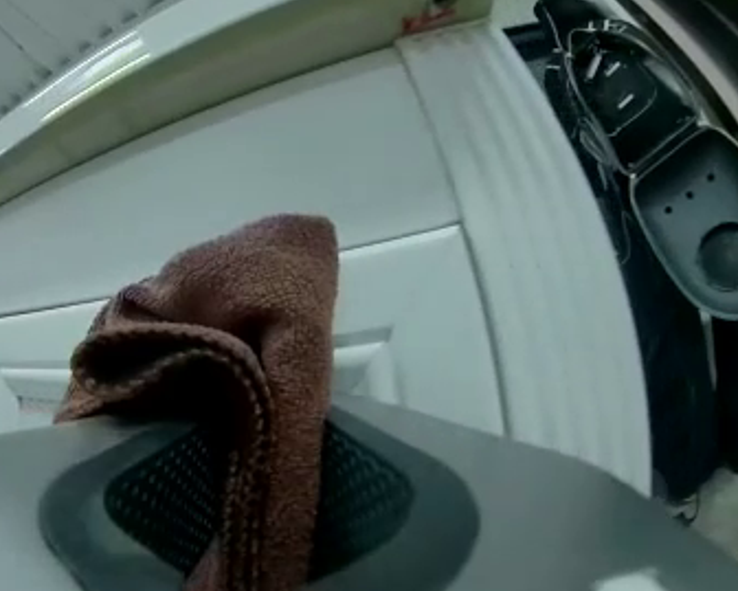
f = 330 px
Prompt: I want the one farther from the camera, the cloth near (236, 400) or the point at (337, 207).
Response: point at (337, 207)

Prompt: Find which of the point at (258, 337) and the point at (462, 64) lies farther from the camera.
Response: point at (462, 64)

Prompt: Tell which is farther away: the point at (420, 242) or the point at (302, 389).
Response: point at (420, 242)

Prompt: Determine whether the point at (306, 528) is positioned at a distance of less than 20cm from the camera.
Response: Yes.

Prompt: How far into the scene is the point at (367, 258), counting from the camera? In cm, please. Round it. Digits only.
Response: 12

